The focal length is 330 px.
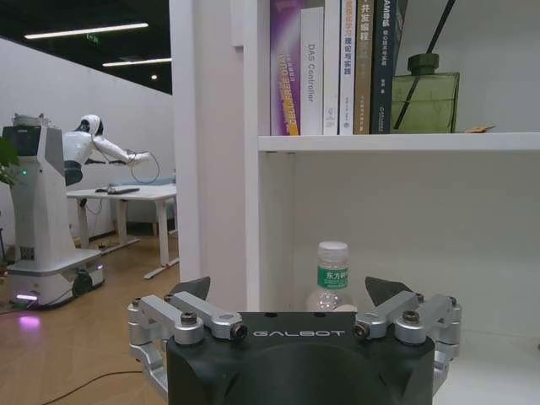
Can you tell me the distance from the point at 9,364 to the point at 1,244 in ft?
6.08

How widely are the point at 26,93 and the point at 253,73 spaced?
156.39 inches

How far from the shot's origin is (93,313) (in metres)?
2.29

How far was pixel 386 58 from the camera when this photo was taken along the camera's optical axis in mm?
418

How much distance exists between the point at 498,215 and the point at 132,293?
8.538ft

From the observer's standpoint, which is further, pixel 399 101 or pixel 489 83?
pixel 489 83

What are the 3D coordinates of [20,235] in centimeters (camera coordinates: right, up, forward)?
(-174.6, -21.2, 228.8)

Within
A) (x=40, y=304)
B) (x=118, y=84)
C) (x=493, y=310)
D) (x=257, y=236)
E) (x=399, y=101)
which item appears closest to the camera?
(x=257, y=236)

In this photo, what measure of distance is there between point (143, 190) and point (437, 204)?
3.26 m

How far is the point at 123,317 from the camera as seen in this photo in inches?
85.97

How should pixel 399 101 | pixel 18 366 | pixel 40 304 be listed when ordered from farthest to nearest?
pixel 40 304 > pixel 18 366 > pixel 399 101

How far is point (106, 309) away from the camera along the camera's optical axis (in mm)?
2344

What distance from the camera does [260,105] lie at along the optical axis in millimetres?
424

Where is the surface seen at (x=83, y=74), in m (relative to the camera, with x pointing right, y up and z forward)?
(-2.279, 1.592, 4.001)

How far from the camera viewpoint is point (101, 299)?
2.50 m

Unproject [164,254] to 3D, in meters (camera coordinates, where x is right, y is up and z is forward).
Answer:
(-1.008, -0.463, 3.135)

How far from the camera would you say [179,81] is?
0.69 meters

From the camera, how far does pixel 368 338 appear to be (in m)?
0.12

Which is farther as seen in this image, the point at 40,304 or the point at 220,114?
the point at 40,304

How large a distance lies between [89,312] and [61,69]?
9.555 feet

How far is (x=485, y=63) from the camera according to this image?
552 mm

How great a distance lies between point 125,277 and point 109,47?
14.327ft

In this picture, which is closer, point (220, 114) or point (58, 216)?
point (220, 114)
